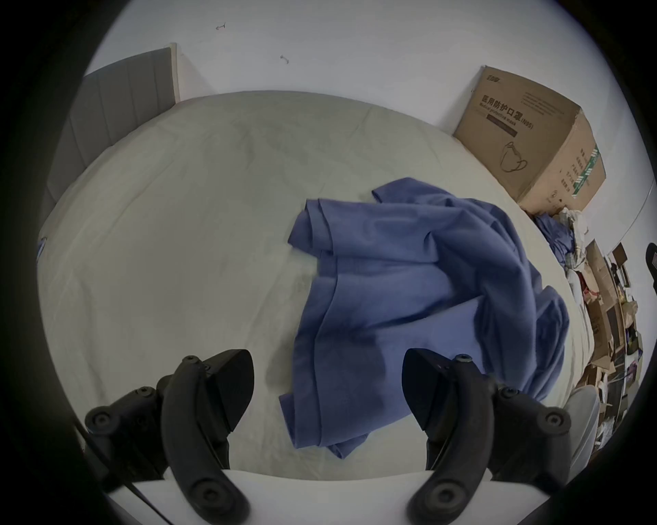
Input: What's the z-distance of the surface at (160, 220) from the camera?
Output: 16.2 centimetres
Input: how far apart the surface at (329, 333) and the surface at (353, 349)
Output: 2.1 centimetres
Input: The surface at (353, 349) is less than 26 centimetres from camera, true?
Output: yes
